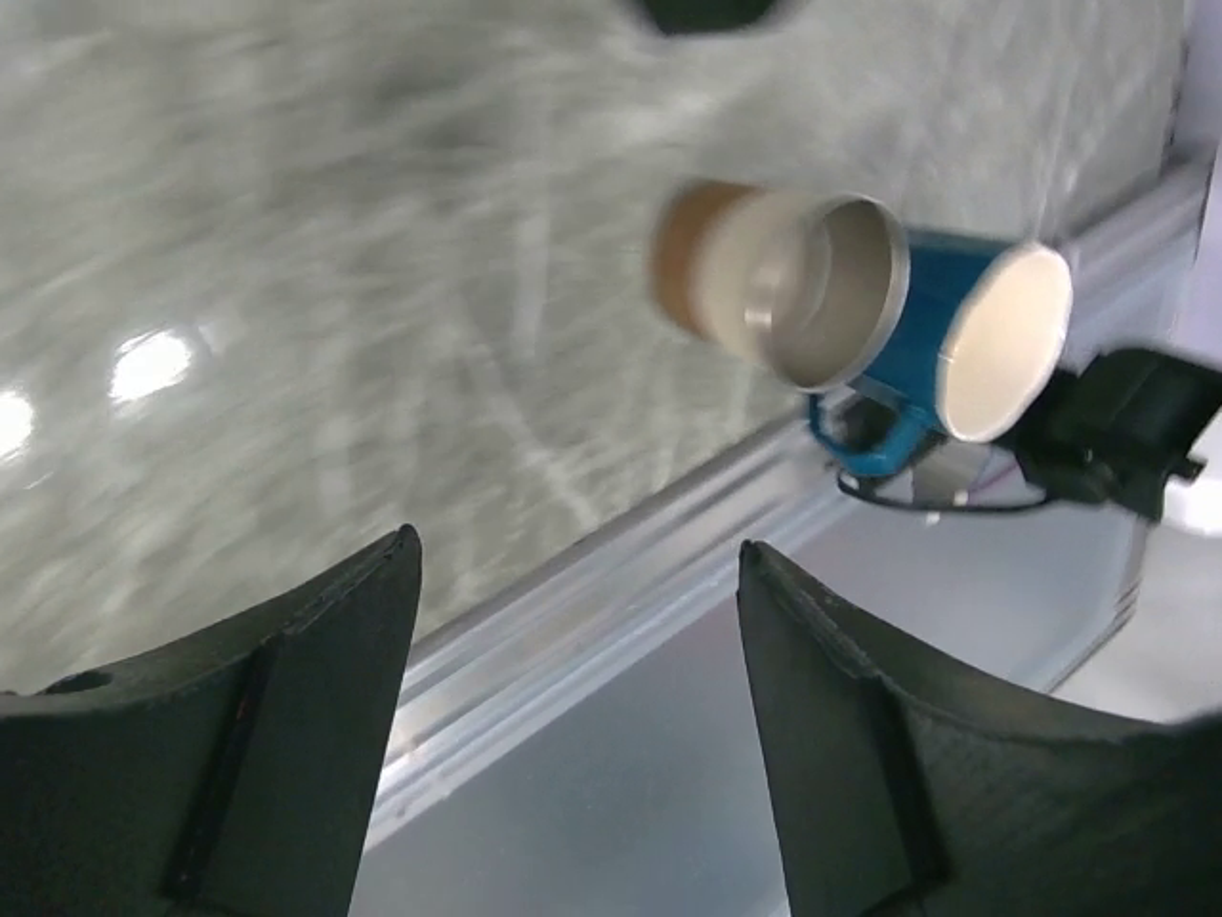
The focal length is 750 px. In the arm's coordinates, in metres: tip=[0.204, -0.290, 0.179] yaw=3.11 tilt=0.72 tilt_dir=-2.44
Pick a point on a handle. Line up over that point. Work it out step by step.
Handle: pixel (888, 457)
Going straight down, the gripper lands at: (352, 350)
Offset right in the image: about 0.191 m
Offset up in the image: about -0.048 m
Image right, in the arm's axes = (cos(yaw), sin(yaw)) = (cos(3.11), sin(3.11)) = (-1.000, 0.032)
Image up, in the arm's axes = (-sin(yaw), cos(yaw)) = (-0.032, -1.000)
Move = offset right * image right + offset up * image up = 0.191 * (-1.000, 0.032) + (-0.048) * (-0.032, -1.000) = (-0.189, 0.054) m
Target = tip + move = (0.204, -0.290) + (-0.189, 0.054) = (0.015, -0.236) m
Length of the move = sqrt((-0.189)^2 + 0.054^2) = 0.197 m
Lined up before the move (within 0.02 m)? 0.197 >= 0.02, so no
